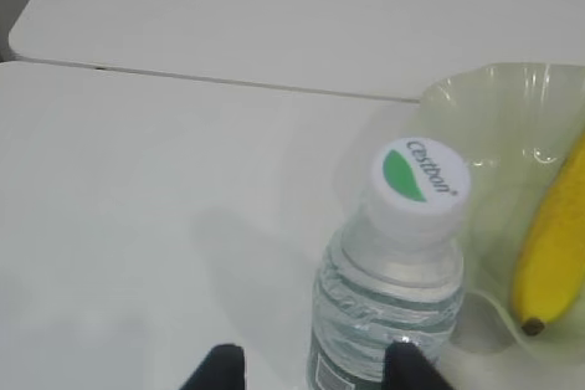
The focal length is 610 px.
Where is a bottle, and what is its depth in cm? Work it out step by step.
Pixel: (389, 281)
Opposite edges: (321, 261), (457, 309)
Size in pixels = sqrt((457 - 321)**2 + (309 - 261)**2) = 144 px
Real size ~ 5.5 cm
Distance = focal length * real size / size in pixels = 610 * 5.5 / 144 = 23.3 cm
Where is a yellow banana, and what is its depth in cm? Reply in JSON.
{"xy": [573, 215], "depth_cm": 36.4}
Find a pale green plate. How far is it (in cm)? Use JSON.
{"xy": [513, 117], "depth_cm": 41.9}
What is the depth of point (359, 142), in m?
0.44
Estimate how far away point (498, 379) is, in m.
0.34
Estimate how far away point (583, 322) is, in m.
0.36
